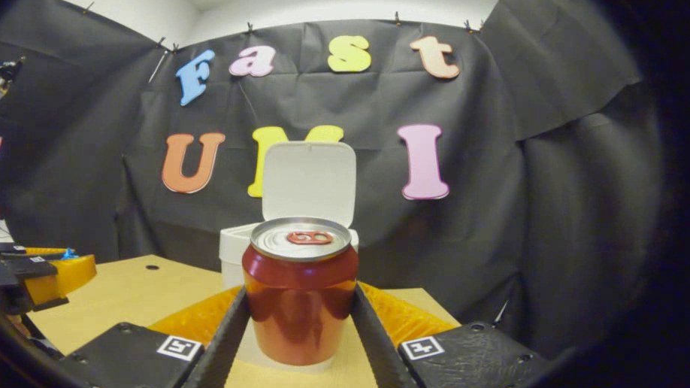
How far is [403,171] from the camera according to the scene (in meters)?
0.807

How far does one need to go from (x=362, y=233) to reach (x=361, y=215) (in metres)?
0.069

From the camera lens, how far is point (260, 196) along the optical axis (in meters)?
0.832

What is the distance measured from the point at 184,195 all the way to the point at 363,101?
2.786 feet

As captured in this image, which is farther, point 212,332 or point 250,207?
point 250,207

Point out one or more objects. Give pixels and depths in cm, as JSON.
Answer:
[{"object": "can", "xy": [300, 290], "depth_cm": 9.7}]

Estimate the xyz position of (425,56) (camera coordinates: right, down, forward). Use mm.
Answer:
(389, -668, 850)

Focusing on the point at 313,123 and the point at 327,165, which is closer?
the point at 327,165

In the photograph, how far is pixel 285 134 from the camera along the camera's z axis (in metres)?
0.845

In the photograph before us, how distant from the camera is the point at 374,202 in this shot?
810mm

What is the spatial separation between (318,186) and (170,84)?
114.3cm

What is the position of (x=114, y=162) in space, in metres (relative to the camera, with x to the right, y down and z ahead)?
(-1.067, -0.153, 0.720)

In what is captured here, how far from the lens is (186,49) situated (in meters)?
0.924

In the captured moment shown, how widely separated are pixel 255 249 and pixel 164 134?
114.6cm

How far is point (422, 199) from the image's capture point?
0.794 meters

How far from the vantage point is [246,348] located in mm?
309

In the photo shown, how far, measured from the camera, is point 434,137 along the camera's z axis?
804 millimetres
